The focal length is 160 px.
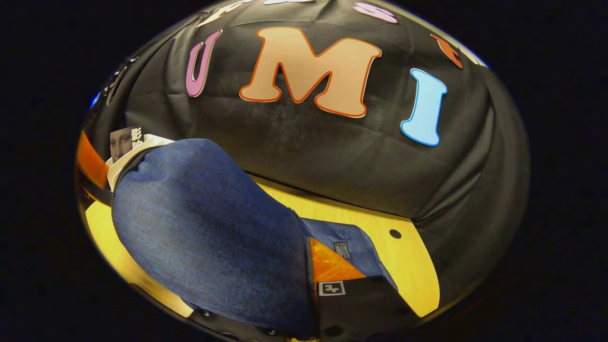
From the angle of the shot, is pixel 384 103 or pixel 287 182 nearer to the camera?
pixel 384 103

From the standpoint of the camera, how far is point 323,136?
40.8 centimetres

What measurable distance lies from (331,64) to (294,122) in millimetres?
216

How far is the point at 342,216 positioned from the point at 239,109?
0.50m

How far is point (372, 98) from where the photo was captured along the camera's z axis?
33.8cm

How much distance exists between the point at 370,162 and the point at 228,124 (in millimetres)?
464

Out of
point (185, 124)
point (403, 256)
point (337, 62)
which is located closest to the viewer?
point (337, 62)

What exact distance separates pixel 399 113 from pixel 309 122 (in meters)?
0.27

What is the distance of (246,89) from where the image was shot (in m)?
0.33

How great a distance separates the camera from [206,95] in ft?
1.22

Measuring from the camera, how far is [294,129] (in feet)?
1.34

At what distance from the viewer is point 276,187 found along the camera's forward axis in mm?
527

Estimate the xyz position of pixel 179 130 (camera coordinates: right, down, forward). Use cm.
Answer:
(-51.7, -20.8, 44.2)

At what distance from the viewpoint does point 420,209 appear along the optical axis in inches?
18.88

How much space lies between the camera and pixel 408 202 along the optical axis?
1.543 feet

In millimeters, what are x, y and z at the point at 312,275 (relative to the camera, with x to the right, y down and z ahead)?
(5, 76, 81)

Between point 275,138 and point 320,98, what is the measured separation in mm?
184

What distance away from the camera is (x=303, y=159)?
1.476 ft

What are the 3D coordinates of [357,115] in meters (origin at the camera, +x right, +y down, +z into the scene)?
(0.143, -0.184, 0.368)

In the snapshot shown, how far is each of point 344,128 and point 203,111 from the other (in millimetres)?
477

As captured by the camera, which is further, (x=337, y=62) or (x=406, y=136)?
(x=406, y=136)

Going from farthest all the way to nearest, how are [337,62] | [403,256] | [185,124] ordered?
[185,124] → [403,256] → [337,62]

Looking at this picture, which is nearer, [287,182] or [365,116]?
[365,116]
